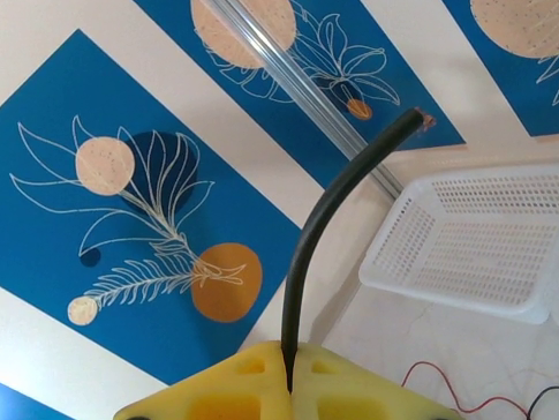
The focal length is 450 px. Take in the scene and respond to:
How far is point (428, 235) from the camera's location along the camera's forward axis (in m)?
0.926

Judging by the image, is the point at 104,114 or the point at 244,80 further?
the point at 244,80

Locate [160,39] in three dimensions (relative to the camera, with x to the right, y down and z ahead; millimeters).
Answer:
(-221, -316, 839)

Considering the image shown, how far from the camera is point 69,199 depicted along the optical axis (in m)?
0.774

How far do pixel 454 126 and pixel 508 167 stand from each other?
4.88 inches

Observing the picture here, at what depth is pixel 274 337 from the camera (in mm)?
985

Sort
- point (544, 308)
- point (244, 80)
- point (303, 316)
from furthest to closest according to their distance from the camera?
point (303, 316) > point (244, 80) > point (544, 308)

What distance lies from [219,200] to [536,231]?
57.8cm

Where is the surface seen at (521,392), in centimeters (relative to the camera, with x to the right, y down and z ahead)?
(33.5, 25.3, 62.1)

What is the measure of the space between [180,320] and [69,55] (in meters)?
0.514

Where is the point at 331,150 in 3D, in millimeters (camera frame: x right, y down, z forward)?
(119, -136, 1039)

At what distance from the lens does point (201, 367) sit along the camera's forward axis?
90.0 cm

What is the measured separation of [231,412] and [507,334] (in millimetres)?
730

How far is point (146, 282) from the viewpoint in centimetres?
84.3

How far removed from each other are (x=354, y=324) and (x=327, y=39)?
0.564m

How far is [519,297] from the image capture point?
70.7 cm

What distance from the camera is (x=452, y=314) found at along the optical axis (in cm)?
78.4

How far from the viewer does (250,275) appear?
950 millimetres

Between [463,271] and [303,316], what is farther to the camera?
[303,316]

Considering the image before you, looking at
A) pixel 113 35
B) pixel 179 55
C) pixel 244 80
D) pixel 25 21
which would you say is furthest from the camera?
pixel 244 80

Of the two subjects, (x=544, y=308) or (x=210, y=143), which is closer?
(x=544, y=308)

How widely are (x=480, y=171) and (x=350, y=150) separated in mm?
321

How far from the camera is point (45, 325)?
76.2 cm
